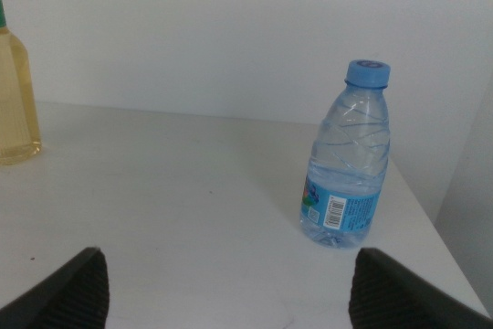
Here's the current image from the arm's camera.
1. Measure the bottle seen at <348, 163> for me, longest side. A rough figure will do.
about 17 centimeters
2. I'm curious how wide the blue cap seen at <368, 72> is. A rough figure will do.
about 3 centimeters
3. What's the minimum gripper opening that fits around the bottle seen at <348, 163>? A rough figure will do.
about 6 centimeters
